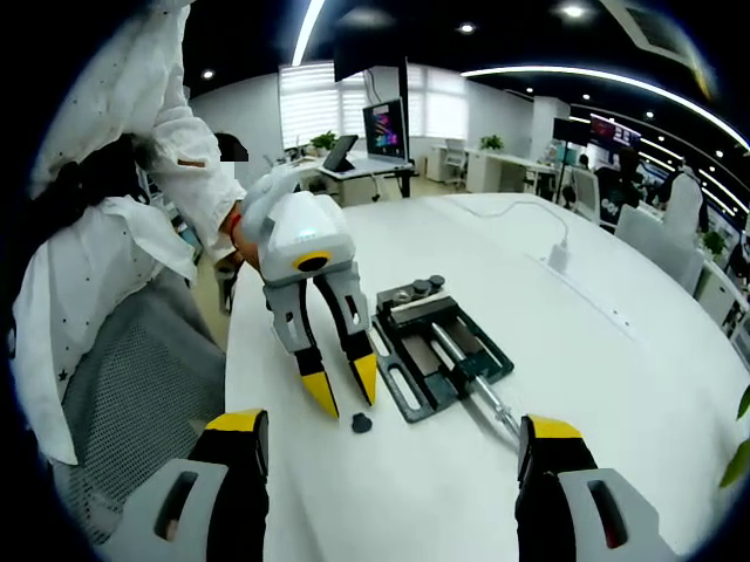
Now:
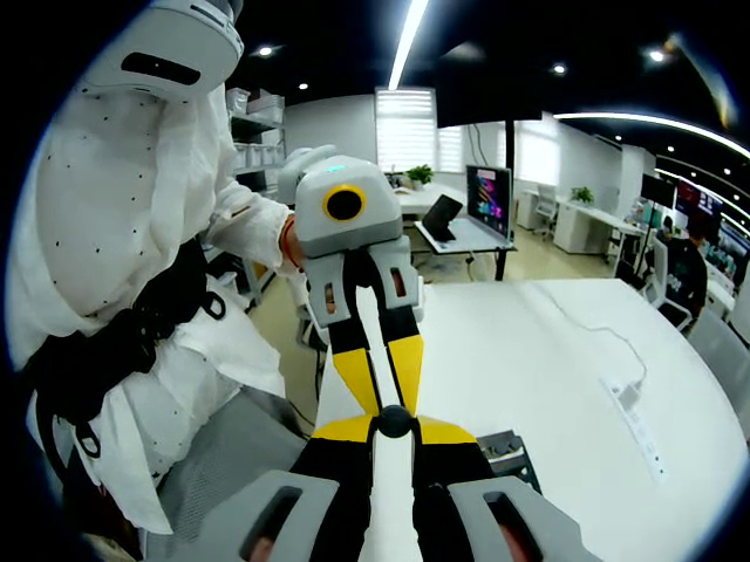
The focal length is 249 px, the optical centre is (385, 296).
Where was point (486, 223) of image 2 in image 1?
[385, 153]
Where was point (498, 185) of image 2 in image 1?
[392, 115]
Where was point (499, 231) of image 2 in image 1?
[397, 155]
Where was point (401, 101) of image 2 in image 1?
[305, 75]
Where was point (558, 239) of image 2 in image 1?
[470, 186]
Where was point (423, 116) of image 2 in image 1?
[326, 87]
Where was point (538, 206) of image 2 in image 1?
[447, 158]
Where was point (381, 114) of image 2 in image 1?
[285, 91]
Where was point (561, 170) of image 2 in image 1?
[470, 124]
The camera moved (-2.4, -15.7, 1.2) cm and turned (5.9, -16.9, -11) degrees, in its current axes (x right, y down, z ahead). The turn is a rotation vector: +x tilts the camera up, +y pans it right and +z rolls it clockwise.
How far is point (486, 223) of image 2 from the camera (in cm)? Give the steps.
Match in image 1: (385, 153)
Lens distortion: too large to triangulate
Estimated depth: about 82.2 cm
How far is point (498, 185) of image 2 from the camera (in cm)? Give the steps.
Match in image 1: (392, 115)
Lens distortion: too large to triangulate
Estimated depth: about 68.0 cm
